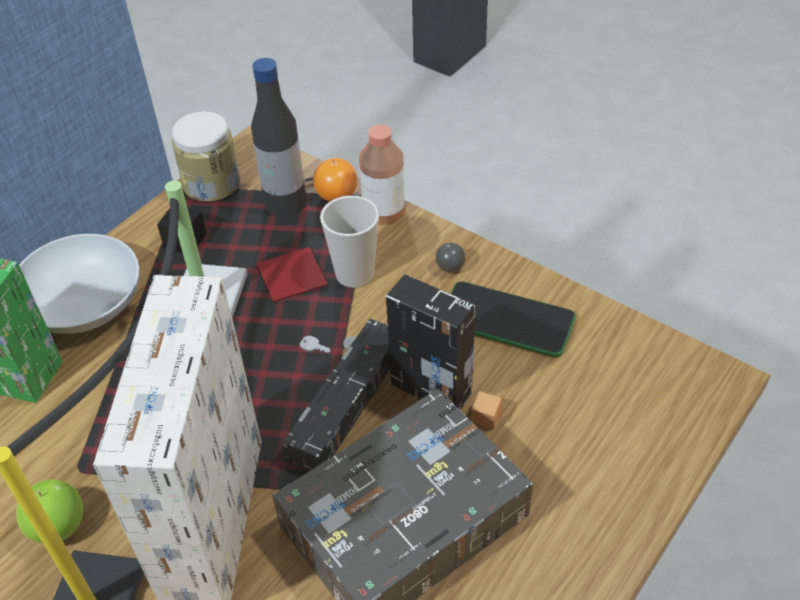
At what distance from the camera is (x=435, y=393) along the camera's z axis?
1.10 meters

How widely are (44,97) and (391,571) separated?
947mm

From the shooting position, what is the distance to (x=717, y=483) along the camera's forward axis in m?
2.05

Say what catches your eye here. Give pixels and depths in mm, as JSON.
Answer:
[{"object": "bowl", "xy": [81, 281], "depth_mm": 1318}, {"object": "phone", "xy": [517, 319], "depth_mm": 1245}]

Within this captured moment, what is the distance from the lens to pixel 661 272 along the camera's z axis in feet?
8.05

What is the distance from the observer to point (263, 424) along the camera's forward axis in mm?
1157

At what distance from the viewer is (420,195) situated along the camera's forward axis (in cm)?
267.0

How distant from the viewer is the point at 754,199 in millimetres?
2619

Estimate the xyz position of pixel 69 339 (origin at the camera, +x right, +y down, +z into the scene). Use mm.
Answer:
(-417, 50, 1256)

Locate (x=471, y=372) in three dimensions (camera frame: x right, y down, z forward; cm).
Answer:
(8.2, 8.3, 114.4)

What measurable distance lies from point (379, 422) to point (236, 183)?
1.499ft

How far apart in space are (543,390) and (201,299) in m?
0.45

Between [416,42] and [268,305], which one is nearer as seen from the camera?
[268,305]

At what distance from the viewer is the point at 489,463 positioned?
3.407ft

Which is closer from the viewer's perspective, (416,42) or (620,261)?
(620,261)

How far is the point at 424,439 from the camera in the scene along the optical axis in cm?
106.1

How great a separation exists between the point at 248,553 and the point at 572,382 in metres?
0.42

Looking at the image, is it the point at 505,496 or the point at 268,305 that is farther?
the point at 268,305
